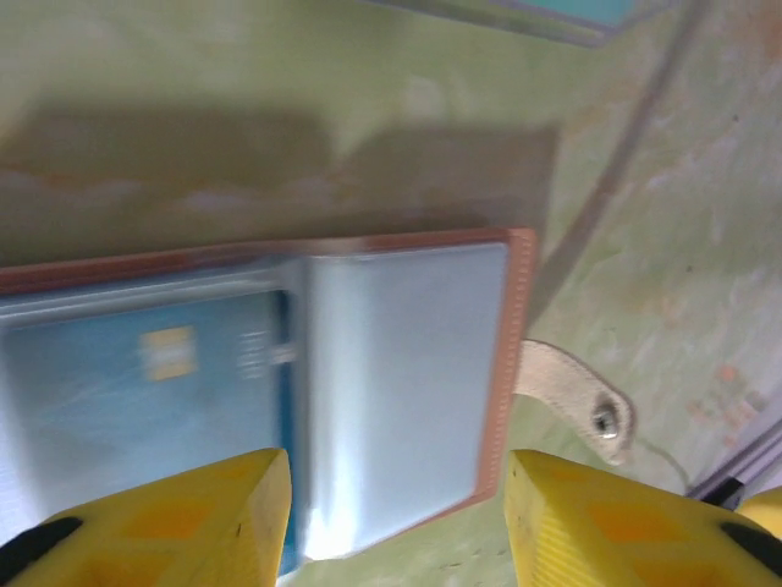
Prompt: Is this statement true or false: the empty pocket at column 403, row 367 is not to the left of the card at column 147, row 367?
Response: True.

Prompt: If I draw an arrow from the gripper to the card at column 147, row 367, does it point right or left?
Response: Left.

